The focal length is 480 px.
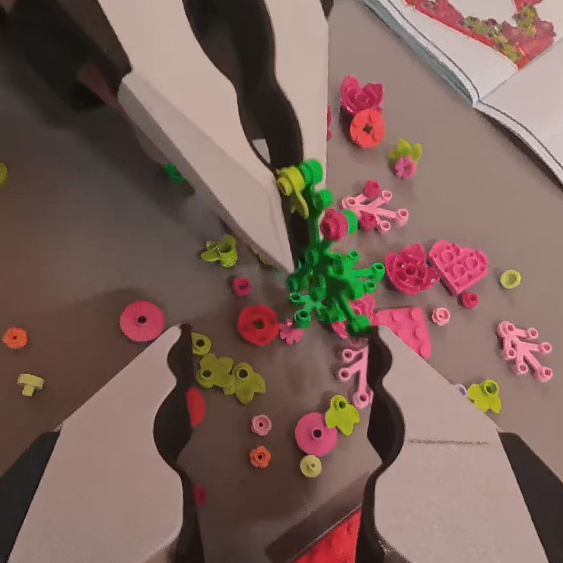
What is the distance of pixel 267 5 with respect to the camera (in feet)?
0.45

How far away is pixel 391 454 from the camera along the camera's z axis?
0.291 ft

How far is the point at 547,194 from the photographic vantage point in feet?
0.81

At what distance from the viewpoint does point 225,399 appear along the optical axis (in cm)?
16.9

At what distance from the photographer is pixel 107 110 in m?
0.22

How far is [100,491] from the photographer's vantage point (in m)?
0.07

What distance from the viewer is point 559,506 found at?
0.233 ft

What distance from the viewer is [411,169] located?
229 mm

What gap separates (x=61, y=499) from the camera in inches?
2.85
